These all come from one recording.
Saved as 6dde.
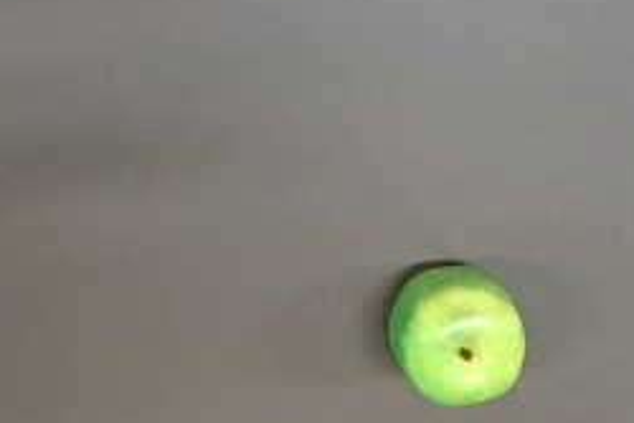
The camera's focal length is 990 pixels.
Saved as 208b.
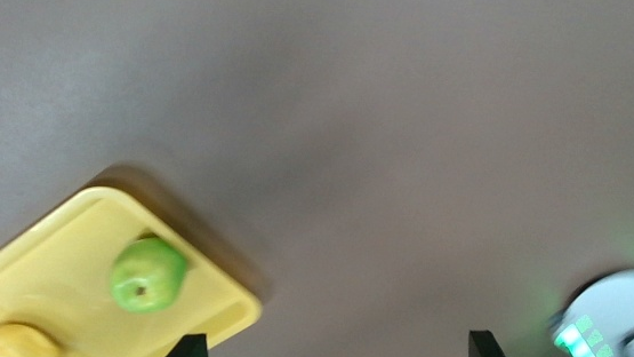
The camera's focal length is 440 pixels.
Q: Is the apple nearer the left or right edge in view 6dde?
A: Right
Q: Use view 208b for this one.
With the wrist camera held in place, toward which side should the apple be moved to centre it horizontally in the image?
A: Right
